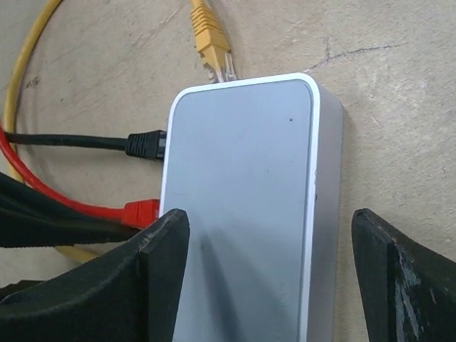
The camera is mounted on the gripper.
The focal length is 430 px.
[request] how much do we shift the wrist sideways to center the fingers on the yellow plug @ x=210, y=39
A) 0.026 meters right
B) 0.026 meters left
[reply] B) 0.026 meters left
[request] how far do I still have to push forward to be even with the yellow plug @ x=210, y=39
A) 0.087 meters
B) 0.161 meters
C) 0.047 meters
[reply] A) 0.087 meters
